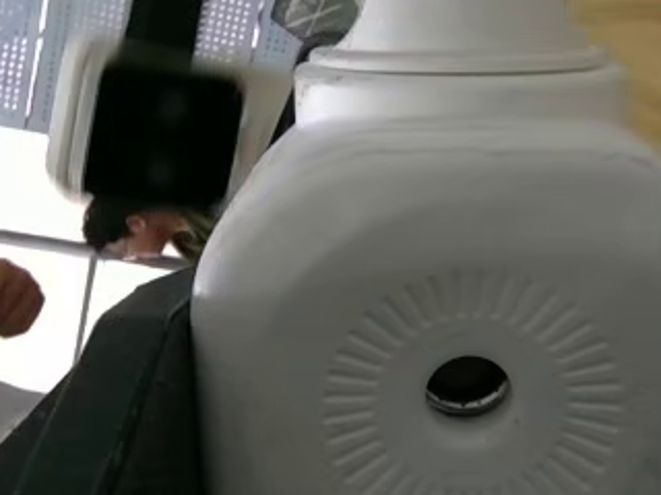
(1) Range to the point at 310,304? [cm] Answer in JSON.
Solution: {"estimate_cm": 7.6}
(2) The point at 17,5: how much farther than the point at 155,310? [cm] Answer in JSON.
Solution: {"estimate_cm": 123.6}
(3) From this vantage point, how far off is the point at 273,407? [cm] Answer in JSON.
Solution: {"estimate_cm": 8.0}
